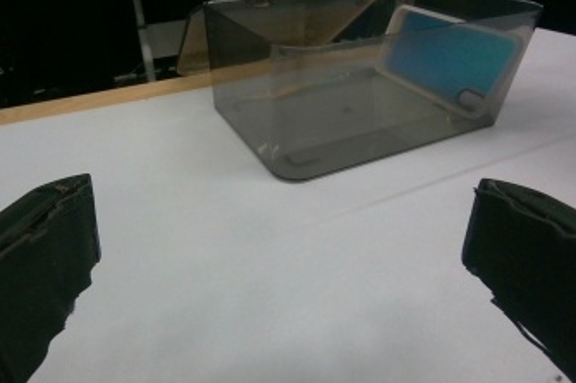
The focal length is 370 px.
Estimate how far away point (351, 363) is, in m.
0.16
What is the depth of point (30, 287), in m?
0.06
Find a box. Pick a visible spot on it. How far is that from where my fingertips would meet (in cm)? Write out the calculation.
Where the fingertips would meet: at (279, 198), depth ≈ 11.2 cm
Box: at (363, 69), depth ≈ 23.7 cm
Forward = object depth - fingertip depth = 23.7 - 11.2 = 12.5 cm
Right of the fingertips ≈ 6.6 cm
Down from the fingertips ≈ -7.5 cm
Distance = √(forward² + right² + down²) = √(12.5² + 6.6² + (-7.5)²) = 16.0 cm
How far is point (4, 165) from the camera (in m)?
0.30
